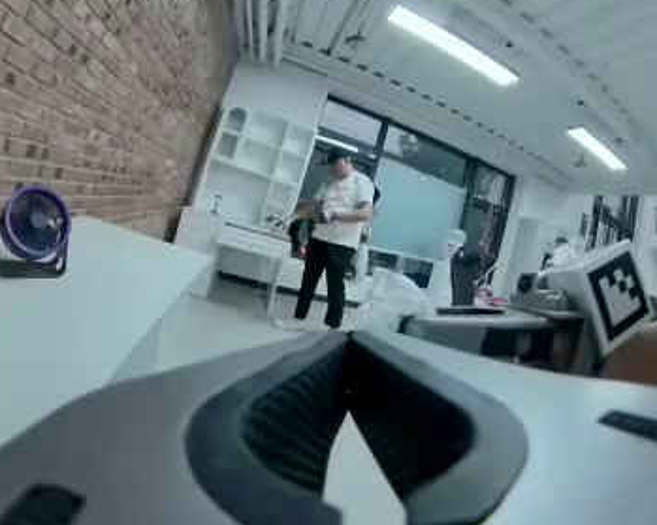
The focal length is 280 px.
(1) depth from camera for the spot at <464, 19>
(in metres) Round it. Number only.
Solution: 1.6
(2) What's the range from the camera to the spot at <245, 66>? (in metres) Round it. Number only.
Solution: 2.6
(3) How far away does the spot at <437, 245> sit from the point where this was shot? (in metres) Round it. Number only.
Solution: 4.0
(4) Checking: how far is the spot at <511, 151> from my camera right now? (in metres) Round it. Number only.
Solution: 3.6
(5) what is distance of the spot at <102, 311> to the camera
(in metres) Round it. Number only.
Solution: 0.5
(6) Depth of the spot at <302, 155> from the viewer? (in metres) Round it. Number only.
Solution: 2.8
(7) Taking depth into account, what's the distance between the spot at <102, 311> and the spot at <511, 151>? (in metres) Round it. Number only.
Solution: 4.8
